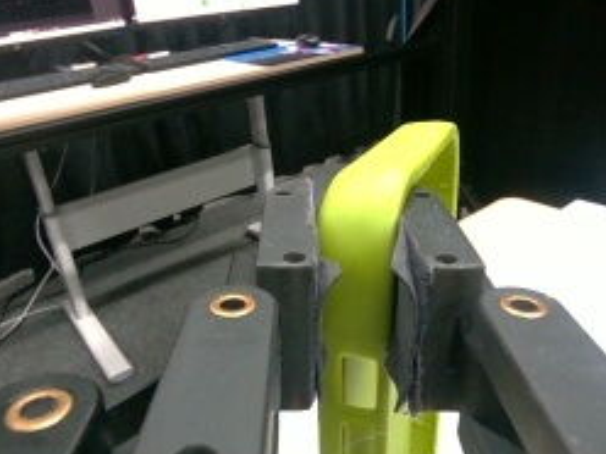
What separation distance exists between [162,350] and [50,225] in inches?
19.12

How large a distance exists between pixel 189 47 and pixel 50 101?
71.4 cm

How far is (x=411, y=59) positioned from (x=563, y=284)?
1.069 m

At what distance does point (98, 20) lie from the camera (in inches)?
58.98

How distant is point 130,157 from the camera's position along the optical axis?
78.58 inches

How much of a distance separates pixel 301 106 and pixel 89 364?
1514mm

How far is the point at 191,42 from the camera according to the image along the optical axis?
5.903 ft

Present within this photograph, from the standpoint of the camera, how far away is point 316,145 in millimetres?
2654

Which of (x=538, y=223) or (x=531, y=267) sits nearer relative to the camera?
(x=531, y=267)

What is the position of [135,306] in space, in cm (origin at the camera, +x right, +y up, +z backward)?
(-55.9, -26.7, -177.5)

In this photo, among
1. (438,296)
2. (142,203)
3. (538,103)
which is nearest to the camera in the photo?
(438,296)

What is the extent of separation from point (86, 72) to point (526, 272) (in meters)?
1.260

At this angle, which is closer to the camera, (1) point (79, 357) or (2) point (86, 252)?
(1) point (79, 357)

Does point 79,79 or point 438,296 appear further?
point 79,79

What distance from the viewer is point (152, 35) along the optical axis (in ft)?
5.522

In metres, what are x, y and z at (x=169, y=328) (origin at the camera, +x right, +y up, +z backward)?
(-0.412, -0.316, -1.643)

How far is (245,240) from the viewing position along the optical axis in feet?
7.005

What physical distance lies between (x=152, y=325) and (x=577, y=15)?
1.450 meters

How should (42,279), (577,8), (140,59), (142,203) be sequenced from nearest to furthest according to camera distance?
(577,8)
(140,59)
(142,203)
(42,279)

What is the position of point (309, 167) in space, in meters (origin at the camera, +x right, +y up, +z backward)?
(0.032, 0.296, -2.661)

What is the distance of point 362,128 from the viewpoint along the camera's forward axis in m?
2.799

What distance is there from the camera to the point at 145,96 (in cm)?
112.9

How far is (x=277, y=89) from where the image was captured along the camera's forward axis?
126.3 centimetres
